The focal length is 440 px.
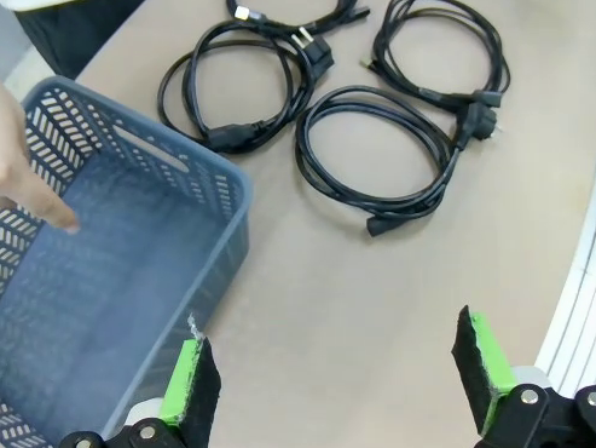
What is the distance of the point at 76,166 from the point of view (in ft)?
1.371

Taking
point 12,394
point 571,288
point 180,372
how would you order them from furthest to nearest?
point 571,288 > point 12,394 > point 180,372

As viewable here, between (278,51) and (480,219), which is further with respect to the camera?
(278,51)

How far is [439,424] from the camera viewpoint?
1.200 feet

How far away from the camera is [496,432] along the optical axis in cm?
7.9

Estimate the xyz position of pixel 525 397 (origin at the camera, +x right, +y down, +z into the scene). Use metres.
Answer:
(0.054, 0.040, 0.088)

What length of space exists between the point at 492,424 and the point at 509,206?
397 mm

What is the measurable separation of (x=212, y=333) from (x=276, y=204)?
137mm

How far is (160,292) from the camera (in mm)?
393

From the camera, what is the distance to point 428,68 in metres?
0.476

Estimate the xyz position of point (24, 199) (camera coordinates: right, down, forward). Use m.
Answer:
(-0.161, -0.016, 0.224)

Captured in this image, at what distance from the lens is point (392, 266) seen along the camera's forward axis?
409 mm

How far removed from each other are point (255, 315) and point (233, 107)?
219 millimetres

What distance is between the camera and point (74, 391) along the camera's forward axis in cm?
36.2

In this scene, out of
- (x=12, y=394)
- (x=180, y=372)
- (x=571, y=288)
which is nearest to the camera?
(x=180, y=372)

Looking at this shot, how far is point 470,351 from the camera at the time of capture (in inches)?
4.77

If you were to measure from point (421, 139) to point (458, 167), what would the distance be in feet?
0.162

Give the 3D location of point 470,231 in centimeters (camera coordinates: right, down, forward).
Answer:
(17.5, 0.7, 42.0)

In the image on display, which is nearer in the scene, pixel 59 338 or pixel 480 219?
pixel 59 338

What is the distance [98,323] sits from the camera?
15.08 inches

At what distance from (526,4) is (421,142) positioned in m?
0.316

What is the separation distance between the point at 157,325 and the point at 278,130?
22.1cm

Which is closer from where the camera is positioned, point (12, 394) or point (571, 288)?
point (12, 394)
